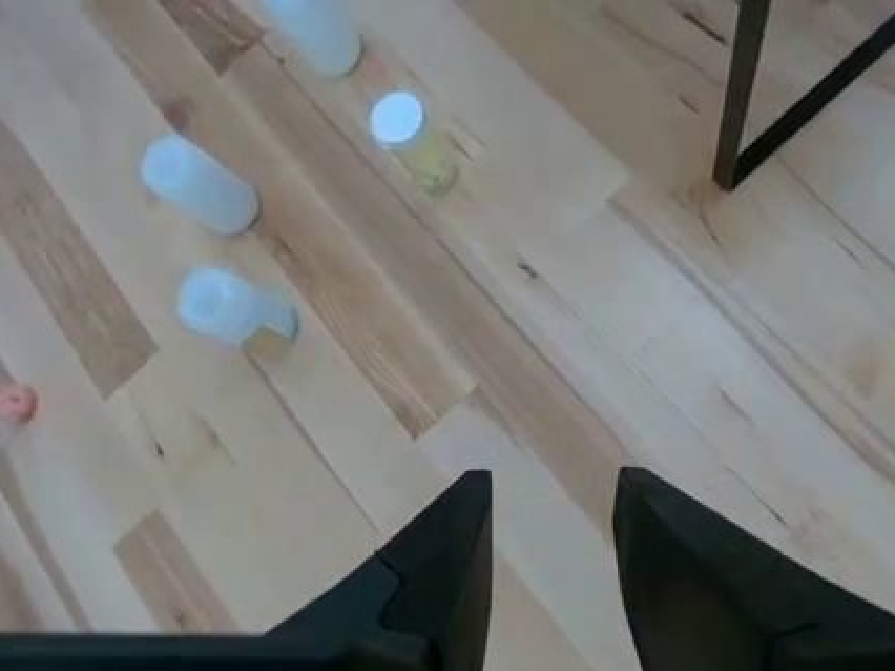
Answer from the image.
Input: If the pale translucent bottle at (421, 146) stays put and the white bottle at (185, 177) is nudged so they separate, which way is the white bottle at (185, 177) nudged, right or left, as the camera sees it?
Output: Left
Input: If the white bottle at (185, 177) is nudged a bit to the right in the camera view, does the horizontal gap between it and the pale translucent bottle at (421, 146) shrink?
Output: Yes
